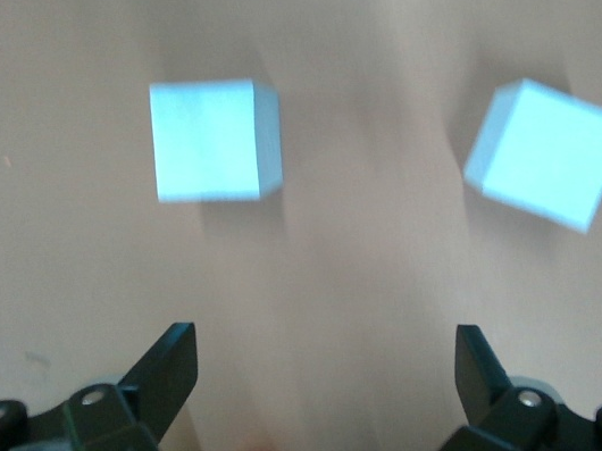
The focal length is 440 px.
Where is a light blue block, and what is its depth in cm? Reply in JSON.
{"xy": [548, 149], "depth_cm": 22.8}
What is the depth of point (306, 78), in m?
0.293
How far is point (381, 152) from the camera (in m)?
0.295
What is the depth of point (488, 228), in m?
0.296
